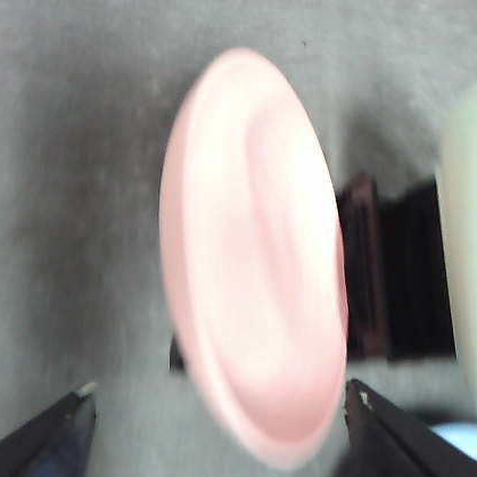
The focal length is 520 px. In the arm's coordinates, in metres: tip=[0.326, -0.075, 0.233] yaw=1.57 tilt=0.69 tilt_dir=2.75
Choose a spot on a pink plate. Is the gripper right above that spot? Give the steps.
Pink plate: at (252, 238)
Spot straight below the gripper: (123, 410)
Gap right in the picture ≈ 0.053 m
Gap up in the picture ≈ 0.085 m
Picture right, in the arm's axes = (cos(yaw), sin(yaw)) = (cos(1.57), sin(1.57)) = (0.001, 1.000)
Picture up, in the arm's axes = (-sin(yaw), cos(yaw)) = (-1.000, 0.001)
Move = gap right * picture right + gap up * picture up = 0.053 * (0.001, 1.000) + 0.085 * (-1.000, 0.001) = (-0.085, 0.053) m
Target = tip + move = (0.326, -0.075) + (-0.085, 0.053) = (0.241, -0.022) m
Length of the move = sqrt((-0.085)^2 + 0.053^2) = 0.100 m
Lined up (within 0.02 m)? 0.100 >= 0.02, so no
